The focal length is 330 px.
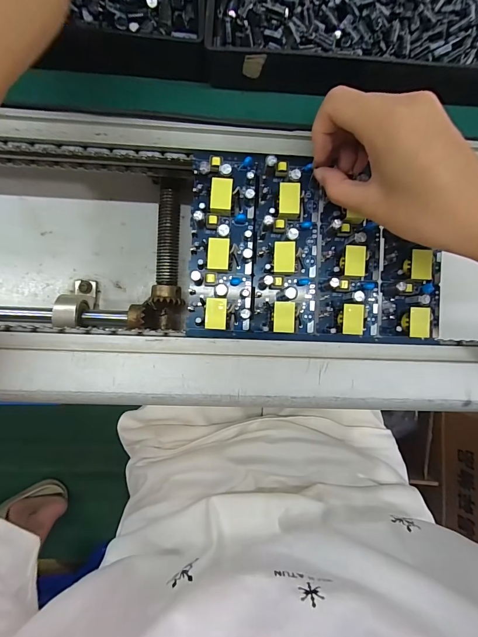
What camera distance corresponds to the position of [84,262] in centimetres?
34.4

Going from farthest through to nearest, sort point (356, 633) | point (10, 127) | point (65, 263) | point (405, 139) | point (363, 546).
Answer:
1. point (65, 263)
2. point (363, 546)
3. point (10, 127)
4. point (356, 633)
5. point (405, 139)

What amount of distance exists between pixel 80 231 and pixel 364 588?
391 millimetres

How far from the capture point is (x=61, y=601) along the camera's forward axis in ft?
0.672

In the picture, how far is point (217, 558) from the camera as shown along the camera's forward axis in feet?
0.970

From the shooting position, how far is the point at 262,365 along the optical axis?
9.33 inches

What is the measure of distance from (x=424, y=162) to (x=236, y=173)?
12.7 cm

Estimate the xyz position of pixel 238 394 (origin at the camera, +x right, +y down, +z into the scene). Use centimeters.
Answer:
(0.0, 5.4, 23.6)

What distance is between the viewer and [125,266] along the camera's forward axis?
347 mm

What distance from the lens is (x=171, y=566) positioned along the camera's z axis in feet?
1.035

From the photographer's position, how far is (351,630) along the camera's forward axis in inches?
7.94

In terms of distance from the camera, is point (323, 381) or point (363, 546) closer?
point (323, 381)

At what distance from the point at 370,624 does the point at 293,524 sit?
0.385ft

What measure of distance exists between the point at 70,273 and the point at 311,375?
0.263 metres

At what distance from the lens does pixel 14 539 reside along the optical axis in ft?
0.718

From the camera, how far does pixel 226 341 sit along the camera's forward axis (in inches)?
9.53

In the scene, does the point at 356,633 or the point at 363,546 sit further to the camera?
the point at 363,546

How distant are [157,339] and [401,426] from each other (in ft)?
2.491

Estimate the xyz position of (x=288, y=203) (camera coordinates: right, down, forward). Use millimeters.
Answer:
(35, -81, 235)

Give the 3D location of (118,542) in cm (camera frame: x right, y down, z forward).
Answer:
(-13.5, 25.2, 37.5)

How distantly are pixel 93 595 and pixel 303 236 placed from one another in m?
0.295

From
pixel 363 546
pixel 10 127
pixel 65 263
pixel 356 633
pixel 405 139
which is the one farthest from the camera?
pixel 65 263
